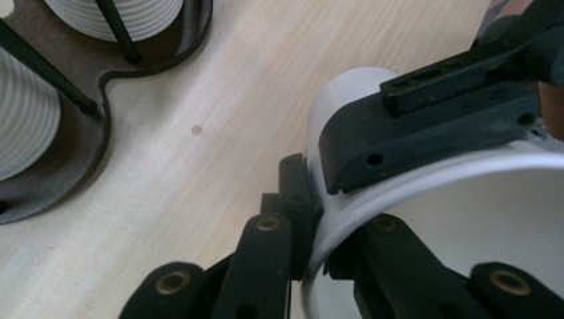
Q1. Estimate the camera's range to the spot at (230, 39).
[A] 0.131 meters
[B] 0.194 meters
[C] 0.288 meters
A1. [B]

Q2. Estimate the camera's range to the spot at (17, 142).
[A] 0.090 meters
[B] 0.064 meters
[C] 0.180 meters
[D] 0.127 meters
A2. [D]

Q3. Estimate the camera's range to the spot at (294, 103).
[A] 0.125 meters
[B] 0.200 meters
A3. [B]

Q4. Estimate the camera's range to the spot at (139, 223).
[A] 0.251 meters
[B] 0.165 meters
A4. [B]

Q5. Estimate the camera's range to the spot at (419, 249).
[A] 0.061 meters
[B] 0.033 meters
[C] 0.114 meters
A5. [A]

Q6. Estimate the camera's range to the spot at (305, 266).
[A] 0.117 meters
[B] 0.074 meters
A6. [B]

